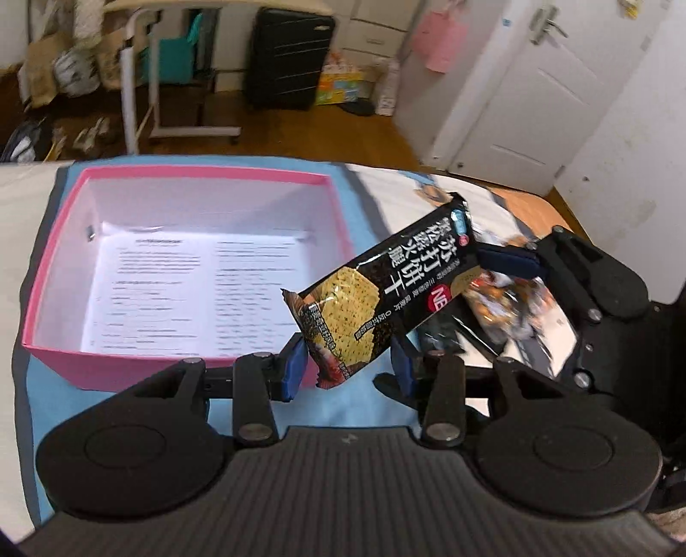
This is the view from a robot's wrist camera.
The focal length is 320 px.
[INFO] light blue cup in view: False.
[INFO] the bed cover seen at (352, 411) z-depth: 30.5 centimetres.
[INFO] printed sheet pixel: (171, 291)
[INFO] estimated depth of the spot at (464, 329): 40.5 centimetres.
[INFO] sensor-to-spot at (406, 80) distance: 154.7 centimetres.
[INFO] black cracker packet position in the image: (386, 295)
